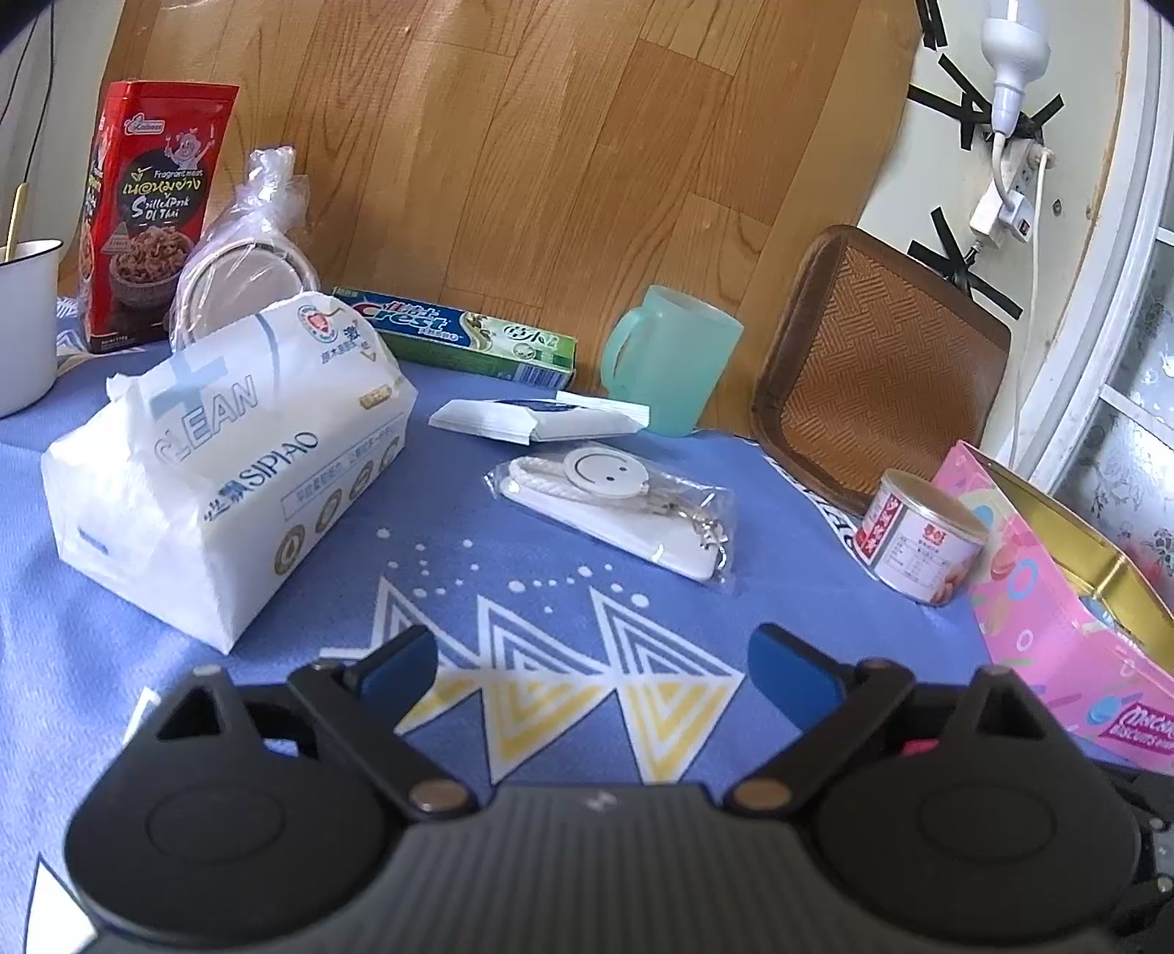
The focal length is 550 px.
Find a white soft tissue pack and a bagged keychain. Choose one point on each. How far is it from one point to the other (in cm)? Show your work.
White soft tissue pack: at (213, 468), depth ≈ 12.2 cm
Bagged keychain: at (670, 521), depth ≈ 25.8 cm
Offset across the image ≈ 13.9 cm
Depth offset = 25.8 − 12.2 = 13.6 cm
Straight-line distance = √(offset across the image² + depth offset²) = √(13.9² + 13.6²) = 19.4 cm
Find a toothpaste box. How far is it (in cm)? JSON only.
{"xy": [442, 336], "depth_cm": 36.8}
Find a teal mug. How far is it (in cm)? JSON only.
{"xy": [666, 356], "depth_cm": 37.4}
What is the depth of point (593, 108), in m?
0.348
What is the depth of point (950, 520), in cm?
26.9
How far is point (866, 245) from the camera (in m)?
0.430
